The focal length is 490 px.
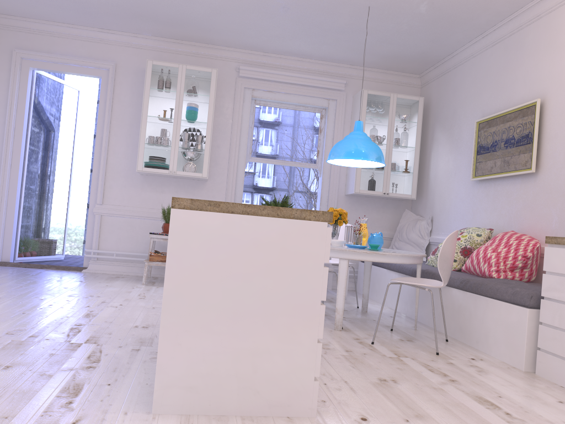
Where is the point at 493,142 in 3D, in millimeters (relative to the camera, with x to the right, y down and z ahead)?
(2043, -670, 4738)

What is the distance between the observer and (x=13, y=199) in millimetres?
5824

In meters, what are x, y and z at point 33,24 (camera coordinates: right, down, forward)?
(-2.96, -2.23, 5.81)

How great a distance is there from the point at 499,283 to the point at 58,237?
18.5ft

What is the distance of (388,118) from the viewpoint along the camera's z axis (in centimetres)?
615

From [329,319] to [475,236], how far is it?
1.59 meters

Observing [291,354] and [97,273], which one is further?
[97,273]

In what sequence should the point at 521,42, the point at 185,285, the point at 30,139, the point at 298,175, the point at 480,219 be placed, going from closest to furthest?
the point at 185,285 → the point at 521,42 → the point at 480,219 → the point at 30,139 → the point at 298,175

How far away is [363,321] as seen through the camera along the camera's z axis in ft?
13.9

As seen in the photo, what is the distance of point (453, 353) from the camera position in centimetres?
335

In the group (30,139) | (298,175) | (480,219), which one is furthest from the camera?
(298,175)

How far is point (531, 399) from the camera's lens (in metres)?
2.47

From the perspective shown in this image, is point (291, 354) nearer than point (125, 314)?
Yes

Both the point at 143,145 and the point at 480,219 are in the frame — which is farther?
the point at 143,145

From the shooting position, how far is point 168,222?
5.59 metres

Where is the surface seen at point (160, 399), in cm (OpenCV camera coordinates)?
(-47, 73, 190)

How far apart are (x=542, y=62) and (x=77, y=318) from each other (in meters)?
4.28

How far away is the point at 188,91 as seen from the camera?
5.74m

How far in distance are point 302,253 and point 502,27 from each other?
4032 millimetres

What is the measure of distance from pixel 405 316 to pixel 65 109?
16.9 feet

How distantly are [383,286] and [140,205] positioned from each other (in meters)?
3.06

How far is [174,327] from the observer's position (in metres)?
1.91

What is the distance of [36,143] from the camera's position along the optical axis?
6199 millimetres
